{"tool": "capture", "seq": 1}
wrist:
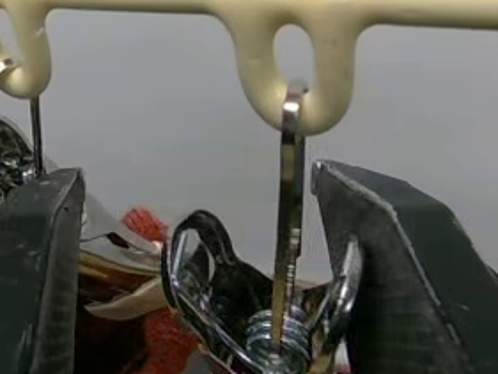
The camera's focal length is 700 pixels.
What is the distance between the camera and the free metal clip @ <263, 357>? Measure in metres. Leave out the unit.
0.092
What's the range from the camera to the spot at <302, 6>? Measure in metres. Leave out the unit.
0.085
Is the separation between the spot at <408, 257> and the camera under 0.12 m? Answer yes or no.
yes
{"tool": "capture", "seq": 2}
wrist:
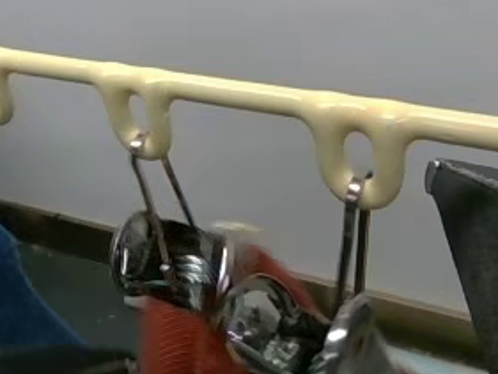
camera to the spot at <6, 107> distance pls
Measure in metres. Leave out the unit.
0.153
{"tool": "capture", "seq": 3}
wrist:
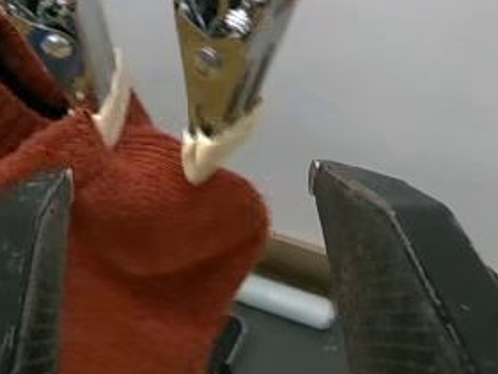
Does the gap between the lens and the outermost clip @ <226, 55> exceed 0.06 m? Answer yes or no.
yes
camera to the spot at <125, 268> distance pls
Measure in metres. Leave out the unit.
0.158
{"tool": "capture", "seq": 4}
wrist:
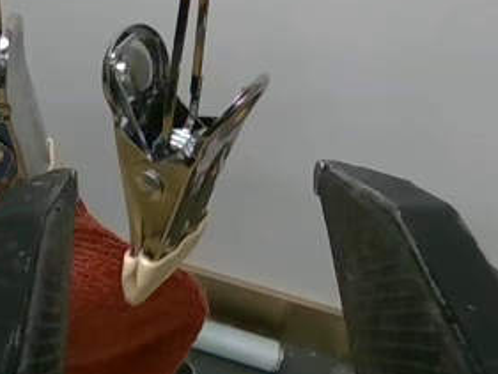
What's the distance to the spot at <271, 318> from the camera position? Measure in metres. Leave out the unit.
1.091
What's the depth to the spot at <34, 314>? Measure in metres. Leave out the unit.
0.068
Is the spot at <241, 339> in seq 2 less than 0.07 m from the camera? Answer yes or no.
no
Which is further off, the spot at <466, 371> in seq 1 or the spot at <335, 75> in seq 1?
spot at <335, 75> in seq 1
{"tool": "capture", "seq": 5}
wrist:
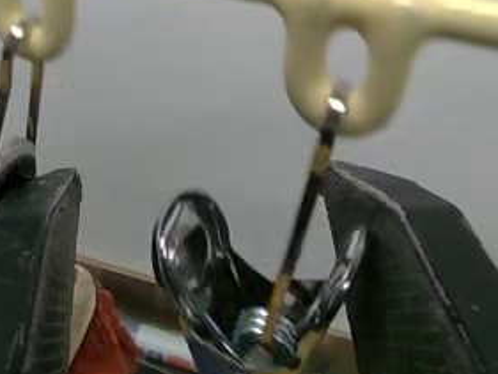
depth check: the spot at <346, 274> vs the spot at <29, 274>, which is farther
spot at <346, 274>
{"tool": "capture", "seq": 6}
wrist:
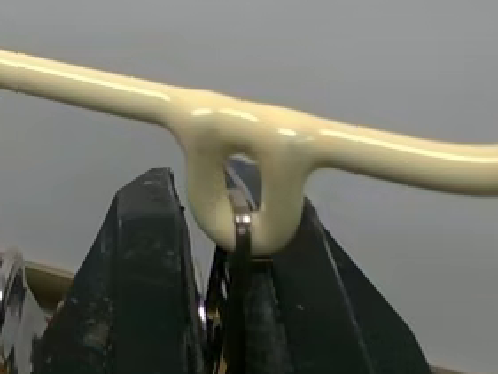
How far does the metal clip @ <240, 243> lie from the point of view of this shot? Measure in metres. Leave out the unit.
0.077
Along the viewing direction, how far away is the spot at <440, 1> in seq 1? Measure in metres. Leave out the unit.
0.080
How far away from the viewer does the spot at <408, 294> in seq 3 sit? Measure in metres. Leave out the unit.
0.076
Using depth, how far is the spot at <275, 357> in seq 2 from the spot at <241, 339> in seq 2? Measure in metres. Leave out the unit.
0.007
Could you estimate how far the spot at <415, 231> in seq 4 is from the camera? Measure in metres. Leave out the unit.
0.081
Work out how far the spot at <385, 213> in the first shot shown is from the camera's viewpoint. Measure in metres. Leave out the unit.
0.084
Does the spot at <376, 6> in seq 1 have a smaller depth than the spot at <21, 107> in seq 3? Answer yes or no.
yes
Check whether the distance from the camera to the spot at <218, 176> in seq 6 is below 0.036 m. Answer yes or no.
no
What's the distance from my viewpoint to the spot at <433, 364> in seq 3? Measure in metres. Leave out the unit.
0.072
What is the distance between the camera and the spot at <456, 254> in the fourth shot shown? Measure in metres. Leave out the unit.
0.079
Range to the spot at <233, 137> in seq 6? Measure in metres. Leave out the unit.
0.074
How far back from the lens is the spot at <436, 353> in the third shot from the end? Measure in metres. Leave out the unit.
0.072
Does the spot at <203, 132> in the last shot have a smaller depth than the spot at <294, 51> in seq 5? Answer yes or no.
yes
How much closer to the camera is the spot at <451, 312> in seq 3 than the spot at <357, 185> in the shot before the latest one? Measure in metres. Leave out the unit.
0.022
